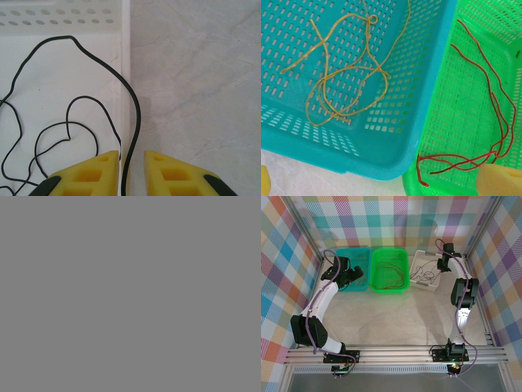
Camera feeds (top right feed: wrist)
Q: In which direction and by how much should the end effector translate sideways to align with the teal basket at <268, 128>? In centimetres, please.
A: Left 8.3 cm.
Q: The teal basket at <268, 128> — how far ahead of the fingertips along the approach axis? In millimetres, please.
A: 70 mm.
